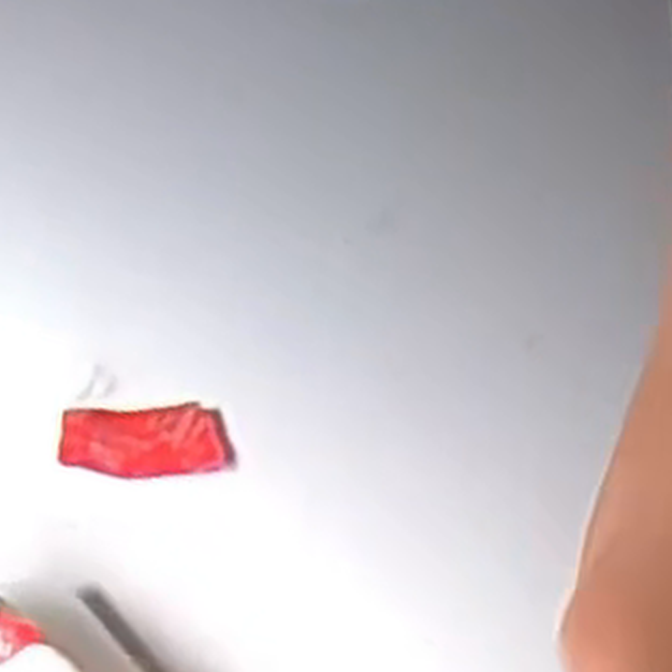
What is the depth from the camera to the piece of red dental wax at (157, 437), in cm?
27.0
